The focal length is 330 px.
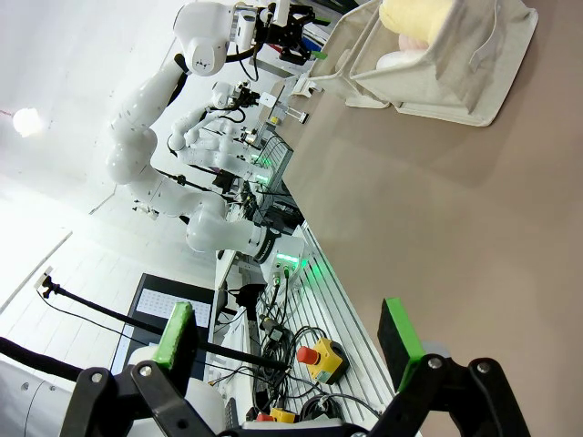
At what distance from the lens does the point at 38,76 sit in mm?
3545

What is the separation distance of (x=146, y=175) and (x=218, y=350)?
52.0 centimetres

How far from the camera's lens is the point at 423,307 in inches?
14.54

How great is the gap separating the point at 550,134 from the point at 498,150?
76 millimetres

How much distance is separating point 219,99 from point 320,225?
5.052 ft

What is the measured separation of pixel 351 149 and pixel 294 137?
149.3 centimetres

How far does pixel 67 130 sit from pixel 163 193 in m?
4.412

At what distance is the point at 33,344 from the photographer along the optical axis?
6.301 feet

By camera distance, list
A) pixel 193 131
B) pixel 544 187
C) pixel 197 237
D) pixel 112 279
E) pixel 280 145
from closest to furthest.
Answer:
1. pixel 544 187
2. pixel 197 237
3. pixel 193 131
4. pixel 280 145
5. pixel 112 279

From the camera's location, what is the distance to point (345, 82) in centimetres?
63.9

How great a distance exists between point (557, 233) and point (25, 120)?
18.324ft

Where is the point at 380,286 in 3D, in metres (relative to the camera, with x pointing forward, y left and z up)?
(0.462, -0.127, -0.088)

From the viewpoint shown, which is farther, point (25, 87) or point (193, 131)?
point (25, 87)

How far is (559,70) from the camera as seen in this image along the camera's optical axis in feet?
0.871

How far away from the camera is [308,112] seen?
214.2cm

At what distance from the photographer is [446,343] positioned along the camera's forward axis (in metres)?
0.312

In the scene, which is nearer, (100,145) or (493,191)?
(493,191)

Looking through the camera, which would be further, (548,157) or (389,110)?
(389,110)

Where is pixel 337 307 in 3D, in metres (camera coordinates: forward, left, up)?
(0.815, -0.114, -0.207)

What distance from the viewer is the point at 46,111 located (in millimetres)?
3751

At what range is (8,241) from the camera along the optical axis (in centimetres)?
263.4

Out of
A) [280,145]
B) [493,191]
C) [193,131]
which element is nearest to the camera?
[493,191]

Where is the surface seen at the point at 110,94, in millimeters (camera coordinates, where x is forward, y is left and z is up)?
(4077, 2640, 1904)
